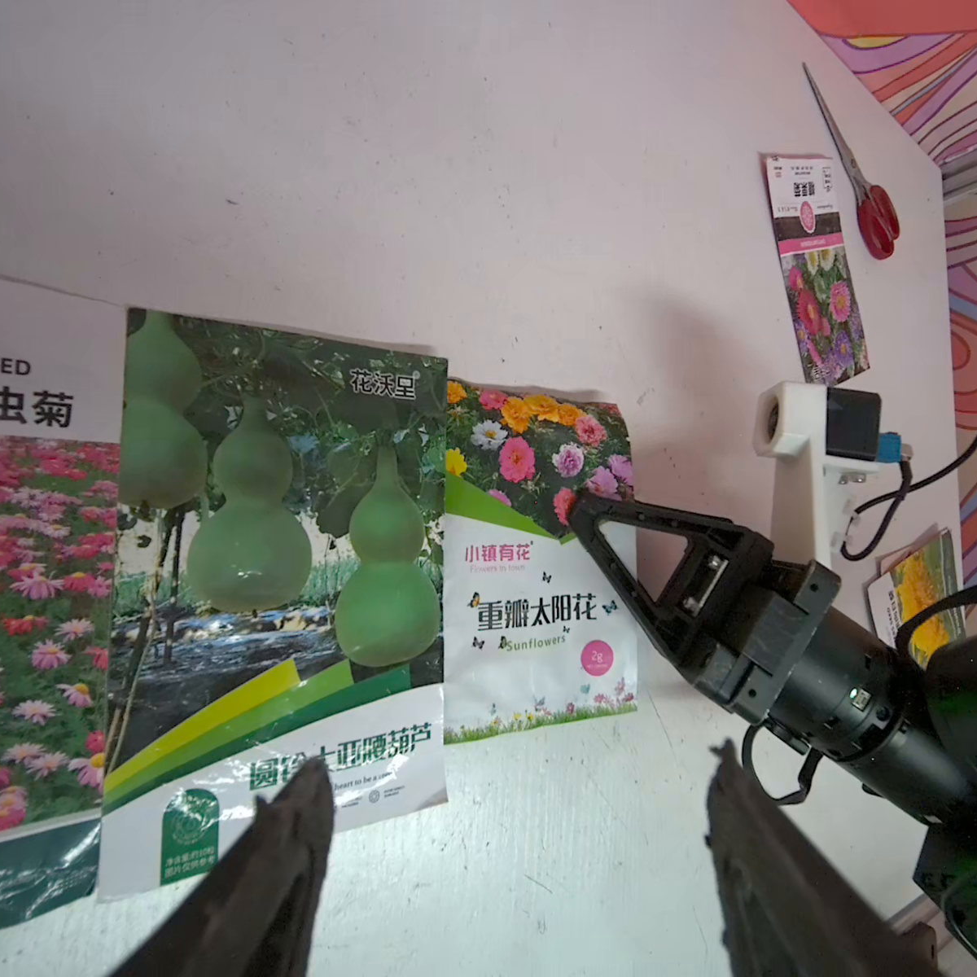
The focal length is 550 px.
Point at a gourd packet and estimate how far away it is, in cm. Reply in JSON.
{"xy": [272, 583], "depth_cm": 19.6}
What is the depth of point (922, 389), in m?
0.55
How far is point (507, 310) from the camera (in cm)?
26.6
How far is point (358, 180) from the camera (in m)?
0.23
